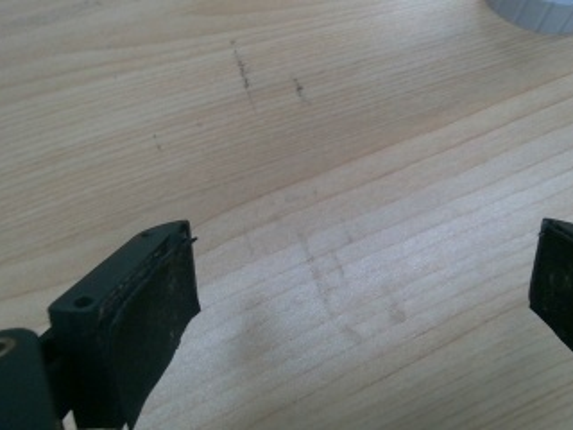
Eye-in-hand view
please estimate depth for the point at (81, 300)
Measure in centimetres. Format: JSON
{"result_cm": 6.5}
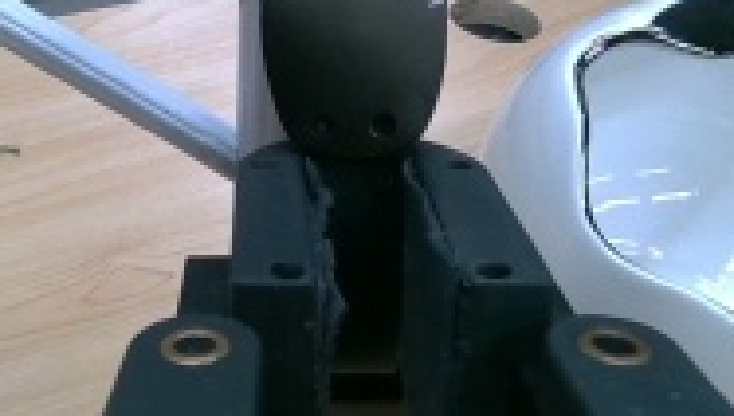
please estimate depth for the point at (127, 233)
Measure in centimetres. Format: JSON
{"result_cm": 30.9}
